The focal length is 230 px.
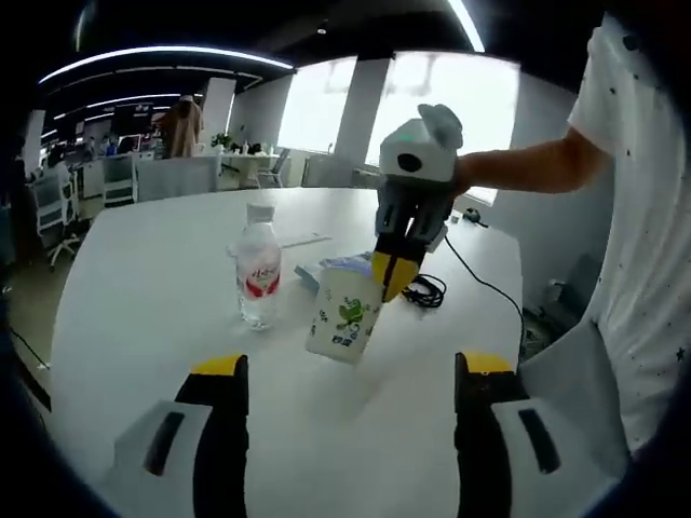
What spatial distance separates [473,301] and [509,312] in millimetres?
116

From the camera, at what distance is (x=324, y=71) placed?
3035mm

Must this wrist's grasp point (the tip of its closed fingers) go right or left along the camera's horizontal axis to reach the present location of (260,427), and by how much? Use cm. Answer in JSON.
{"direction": "left", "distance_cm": 9.2}

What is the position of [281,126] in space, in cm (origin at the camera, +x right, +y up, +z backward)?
(-143.8, 264.9, -393.4)

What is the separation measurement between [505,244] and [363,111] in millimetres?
2628

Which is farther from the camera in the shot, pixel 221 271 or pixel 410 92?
pixel 410 92

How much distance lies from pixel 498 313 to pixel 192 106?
287.6 cm

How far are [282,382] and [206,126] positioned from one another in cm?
604.8

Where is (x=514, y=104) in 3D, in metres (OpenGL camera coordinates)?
(1.730, 1.620, -1.520)

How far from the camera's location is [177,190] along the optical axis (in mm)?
799

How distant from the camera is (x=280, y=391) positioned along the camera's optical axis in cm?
22.0

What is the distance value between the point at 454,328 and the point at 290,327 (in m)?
0.298

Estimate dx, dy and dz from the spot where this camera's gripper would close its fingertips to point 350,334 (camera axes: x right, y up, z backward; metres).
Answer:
(0.001, -0.017, -0.066)

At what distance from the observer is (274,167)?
112.73 inches

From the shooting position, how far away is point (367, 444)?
0.180 metres

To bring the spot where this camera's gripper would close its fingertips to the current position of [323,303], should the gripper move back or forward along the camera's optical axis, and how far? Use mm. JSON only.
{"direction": "forward", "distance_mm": 80}

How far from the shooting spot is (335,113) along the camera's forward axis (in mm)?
3112

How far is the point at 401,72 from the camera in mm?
2271

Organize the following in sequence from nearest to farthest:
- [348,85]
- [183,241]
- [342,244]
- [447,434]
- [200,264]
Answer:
[447,434] < [200,264] < [183,241] < [342,244] < [348,85]

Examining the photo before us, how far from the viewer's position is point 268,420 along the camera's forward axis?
182 millimetres

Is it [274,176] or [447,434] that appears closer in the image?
[447,434]

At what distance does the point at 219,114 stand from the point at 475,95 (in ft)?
17.885

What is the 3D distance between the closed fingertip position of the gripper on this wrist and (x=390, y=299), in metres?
0.109

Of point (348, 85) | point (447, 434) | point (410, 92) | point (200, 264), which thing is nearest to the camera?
point (447, 434)

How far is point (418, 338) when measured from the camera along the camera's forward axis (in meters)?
0.353

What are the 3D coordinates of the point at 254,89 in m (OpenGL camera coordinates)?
(-2.556, 4.396, -4.341)

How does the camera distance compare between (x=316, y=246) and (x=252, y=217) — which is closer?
(x=252, y=217)
